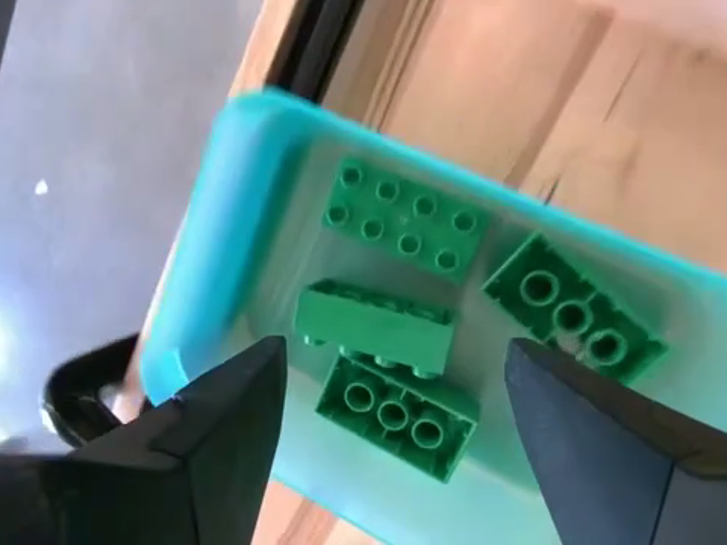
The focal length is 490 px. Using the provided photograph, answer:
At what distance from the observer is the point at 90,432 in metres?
0.245

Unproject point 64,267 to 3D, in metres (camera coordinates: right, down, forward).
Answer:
(-0.859, -0.015, 1.394)

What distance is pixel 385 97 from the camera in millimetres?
215

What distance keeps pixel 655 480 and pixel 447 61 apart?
0.184 metres

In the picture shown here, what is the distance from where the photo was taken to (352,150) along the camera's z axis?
0.216 metres

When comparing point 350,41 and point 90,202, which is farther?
point 90,202

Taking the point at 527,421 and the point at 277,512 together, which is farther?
the point at 277,512

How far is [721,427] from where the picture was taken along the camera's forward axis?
0.630 feet

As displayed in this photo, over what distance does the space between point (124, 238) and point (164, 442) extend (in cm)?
140.7

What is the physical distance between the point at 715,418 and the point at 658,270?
0.064 meters

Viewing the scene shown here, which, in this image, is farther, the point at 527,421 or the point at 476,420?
the point at 476,420

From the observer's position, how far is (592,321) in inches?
7.20

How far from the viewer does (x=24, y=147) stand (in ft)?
4.535

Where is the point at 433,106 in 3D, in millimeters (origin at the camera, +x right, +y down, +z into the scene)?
(30, -71, 209)

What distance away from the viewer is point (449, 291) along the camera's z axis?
8.50 inches

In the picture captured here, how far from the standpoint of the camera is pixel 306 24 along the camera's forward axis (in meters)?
0.205

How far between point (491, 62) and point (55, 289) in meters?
1.548

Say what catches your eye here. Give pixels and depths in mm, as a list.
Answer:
- teal bin (221, 227): 195 mm
